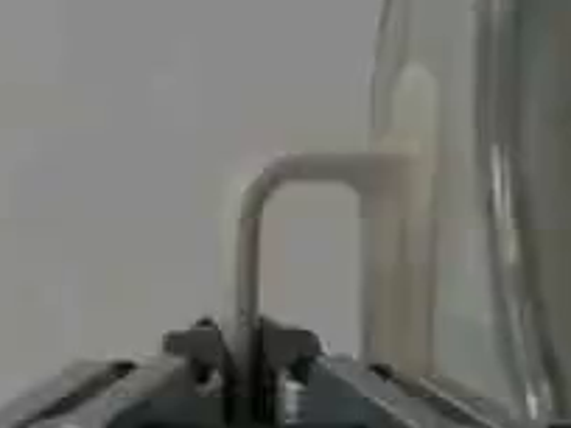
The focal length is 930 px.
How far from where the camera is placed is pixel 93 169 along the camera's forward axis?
510 mm

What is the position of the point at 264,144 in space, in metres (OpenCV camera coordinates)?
(-0.013, -0.039, 0.515)

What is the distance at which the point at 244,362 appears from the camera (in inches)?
7.64

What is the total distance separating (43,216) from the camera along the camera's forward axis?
51.2 centimetres

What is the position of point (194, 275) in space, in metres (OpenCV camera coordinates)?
(-0.052, 0.034, 0.522)

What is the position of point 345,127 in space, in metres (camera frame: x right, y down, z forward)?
(0.032, -0.049, 0.517)

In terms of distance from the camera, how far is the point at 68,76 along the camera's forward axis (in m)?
0.499

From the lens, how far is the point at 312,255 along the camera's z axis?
1.722ft

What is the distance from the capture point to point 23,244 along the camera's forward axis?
51.4 cm

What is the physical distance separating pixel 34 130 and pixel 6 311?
105mm

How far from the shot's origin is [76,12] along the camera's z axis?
0.493 metres

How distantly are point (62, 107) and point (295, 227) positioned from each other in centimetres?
14.6

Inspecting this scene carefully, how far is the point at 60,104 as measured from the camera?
502 millimetres

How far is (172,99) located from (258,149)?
0.056 m

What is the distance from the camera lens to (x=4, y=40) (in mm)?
490
